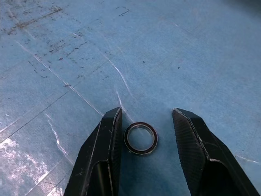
**From this vantage point, how far off is the surface at (x=215, y=86)?**
~12.7 cm

**Quick check: how far is the surface at (x=235, y=154) from the surface at (x=143, y=114)?**
~6.2 cm

**Of the surface at (x=144, y=136) and the surface at (x=37, y=9), which is a longer way from the camera?**
The surface at (x=37, y=9)

